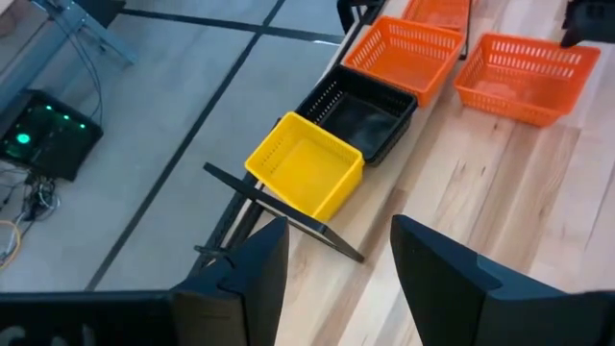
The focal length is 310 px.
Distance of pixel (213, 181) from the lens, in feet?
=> 5.9 ft
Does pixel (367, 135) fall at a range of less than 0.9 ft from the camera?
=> No
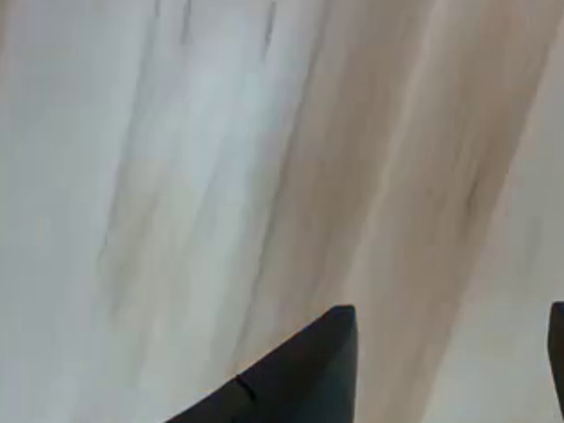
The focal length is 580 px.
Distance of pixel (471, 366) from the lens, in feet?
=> 0.7 ft
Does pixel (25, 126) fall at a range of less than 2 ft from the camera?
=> Yes
